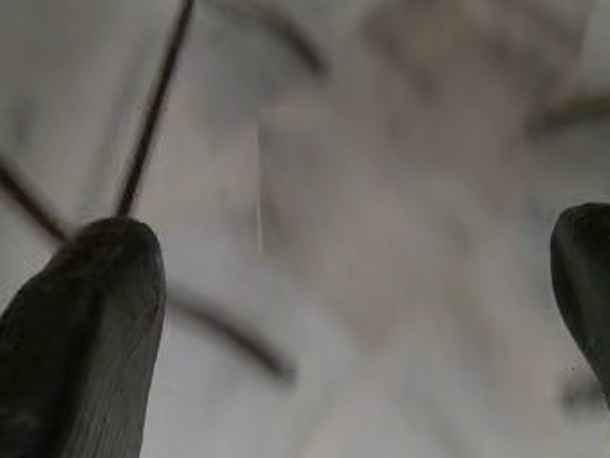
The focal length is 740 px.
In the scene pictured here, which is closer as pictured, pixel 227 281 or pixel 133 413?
pixel 133 413

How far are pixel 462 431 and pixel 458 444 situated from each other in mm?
15

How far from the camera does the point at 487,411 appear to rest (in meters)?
0.837

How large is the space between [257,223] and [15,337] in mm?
843

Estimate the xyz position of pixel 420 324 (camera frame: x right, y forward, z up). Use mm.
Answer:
(134, 873, -111)

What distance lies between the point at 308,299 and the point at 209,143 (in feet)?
0.827

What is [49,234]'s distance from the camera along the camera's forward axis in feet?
2.262

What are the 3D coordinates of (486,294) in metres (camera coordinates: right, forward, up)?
(0.217, 0.904, -0.078)

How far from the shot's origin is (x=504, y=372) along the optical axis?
862mm

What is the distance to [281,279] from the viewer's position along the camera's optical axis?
0.875 m

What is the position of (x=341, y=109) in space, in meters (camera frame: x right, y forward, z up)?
(0.049, 1.030, 0.168)

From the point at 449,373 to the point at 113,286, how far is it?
0.811 metres

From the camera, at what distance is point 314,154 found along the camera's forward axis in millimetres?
978

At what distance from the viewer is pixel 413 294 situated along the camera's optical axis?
2.923ft

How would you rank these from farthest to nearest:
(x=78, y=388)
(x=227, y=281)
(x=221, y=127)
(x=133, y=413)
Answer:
(x=221, y=127) > (x=227, y=281) > (x=133, y=413) > (x=78, y=388)

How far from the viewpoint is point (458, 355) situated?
2.828ft

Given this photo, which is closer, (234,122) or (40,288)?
(40,288)

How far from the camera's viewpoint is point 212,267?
870mm

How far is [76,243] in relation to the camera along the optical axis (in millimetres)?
86

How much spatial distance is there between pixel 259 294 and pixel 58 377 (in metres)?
0.802

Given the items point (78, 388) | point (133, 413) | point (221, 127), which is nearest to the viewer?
point (78, 388)

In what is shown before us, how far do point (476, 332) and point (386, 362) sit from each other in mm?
118
